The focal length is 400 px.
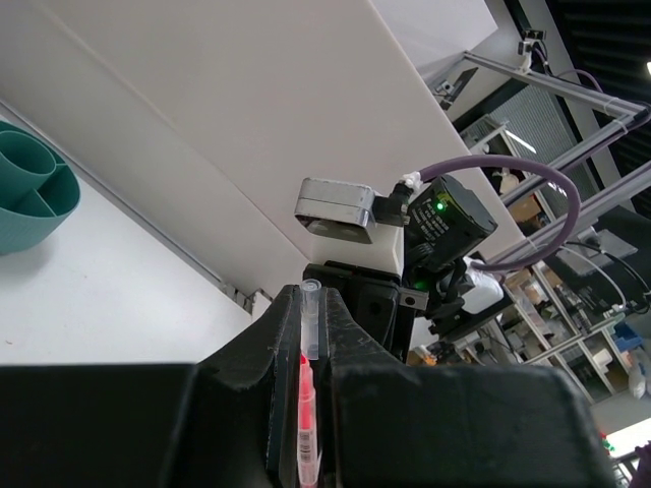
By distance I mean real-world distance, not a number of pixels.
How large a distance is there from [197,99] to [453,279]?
1.869 ft

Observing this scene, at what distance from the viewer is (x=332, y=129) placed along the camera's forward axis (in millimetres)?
738

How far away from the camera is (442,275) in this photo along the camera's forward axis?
1.110 ft

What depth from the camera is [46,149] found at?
1.569 ft

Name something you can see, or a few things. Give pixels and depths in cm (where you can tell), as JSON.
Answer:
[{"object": "teal cup", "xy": [30, 198], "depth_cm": 45.9}, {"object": "pen", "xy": [305, 407]}]

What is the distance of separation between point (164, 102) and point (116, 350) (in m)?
0.43

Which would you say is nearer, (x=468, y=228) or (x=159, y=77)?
(x=468, y=228)

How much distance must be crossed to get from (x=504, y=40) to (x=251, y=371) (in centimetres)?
388.6

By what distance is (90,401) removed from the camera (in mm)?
32

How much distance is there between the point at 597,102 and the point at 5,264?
1285 mm

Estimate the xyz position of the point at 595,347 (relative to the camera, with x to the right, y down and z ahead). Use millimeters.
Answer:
(3006, 1096, 4431)

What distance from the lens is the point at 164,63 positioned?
0.67 meters

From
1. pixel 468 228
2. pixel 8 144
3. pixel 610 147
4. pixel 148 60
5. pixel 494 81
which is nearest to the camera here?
pixel 468 228

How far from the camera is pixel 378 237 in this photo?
236 millimetres

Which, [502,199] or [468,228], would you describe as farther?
[502,199]

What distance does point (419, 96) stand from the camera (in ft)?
2.31

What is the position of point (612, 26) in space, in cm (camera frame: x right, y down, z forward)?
(200.2, -156.9, 277.6)

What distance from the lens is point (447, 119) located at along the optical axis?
0.73m
